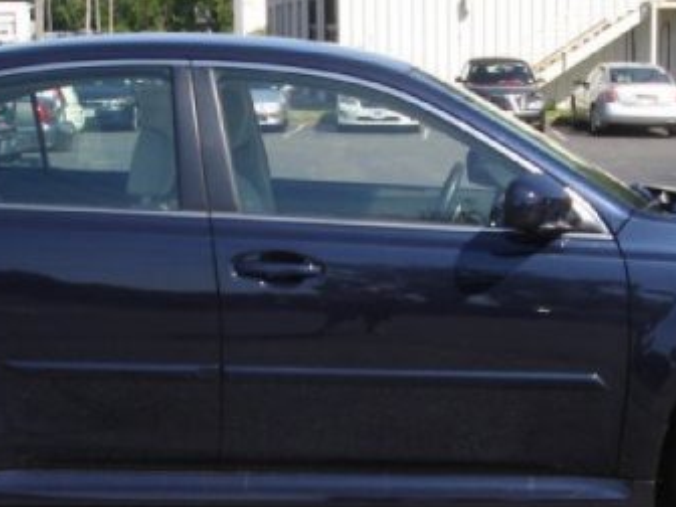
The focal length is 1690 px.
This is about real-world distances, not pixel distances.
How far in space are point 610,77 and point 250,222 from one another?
3078 centimetres

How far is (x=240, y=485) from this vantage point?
5.17 m

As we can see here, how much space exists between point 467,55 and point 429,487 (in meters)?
43.2

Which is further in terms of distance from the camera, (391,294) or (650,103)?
(650,103)

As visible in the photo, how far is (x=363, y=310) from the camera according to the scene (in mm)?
5094

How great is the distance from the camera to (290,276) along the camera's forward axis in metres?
5.11

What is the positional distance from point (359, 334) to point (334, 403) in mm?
225

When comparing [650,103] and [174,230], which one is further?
[650,103]

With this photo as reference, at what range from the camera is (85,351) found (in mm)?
5123

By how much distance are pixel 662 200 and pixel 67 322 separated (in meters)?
2.05

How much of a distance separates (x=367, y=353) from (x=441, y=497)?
504 millimetres

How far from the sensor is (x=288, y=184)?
5.30m

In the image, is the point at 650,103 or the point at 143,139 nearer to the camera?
the point at 143,139

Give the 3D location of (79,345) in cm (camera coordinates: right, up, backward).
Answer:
(-79, -28, -512)

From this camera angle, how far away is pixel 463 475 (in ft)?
17.0

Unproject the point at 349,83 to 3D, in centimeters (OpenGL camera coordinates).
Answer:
(3, 53, -534)

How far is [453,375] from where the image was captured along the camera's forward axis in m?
5.12

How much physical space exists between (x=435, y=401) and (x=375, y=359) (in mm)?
226

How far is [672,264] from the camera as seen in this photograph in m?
5.17

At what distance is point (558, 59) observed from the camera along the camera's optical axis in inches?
1901

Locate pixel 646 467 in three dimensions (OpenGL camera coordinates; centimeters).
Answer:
(95, -66, -518)
